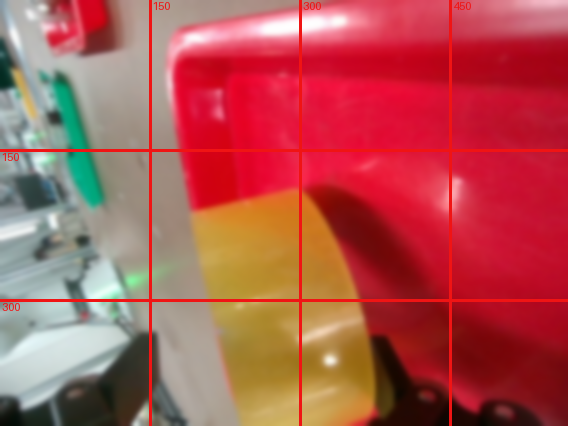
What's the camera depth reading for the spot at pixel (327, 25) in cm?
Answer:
10.8
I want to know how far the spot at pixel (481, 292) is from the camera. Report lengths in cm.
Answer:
12.2
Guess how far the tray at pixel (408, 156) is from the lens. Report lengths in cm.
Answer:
12.9
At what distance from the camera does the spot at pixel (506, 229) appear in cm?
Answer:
10.9
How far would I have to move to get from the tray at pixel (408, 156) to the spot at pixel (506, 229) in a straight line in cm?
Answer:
4.1
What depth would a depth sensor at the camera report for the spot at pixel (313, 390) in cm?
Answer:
11.7
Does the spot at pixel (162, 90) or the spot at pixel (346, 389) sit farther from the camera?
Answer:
spot at pixel (162, 90)
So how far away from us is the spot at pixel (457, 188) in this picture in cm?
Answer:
11.8
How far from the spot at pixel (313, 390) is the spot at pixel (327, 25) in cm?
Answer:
11.6
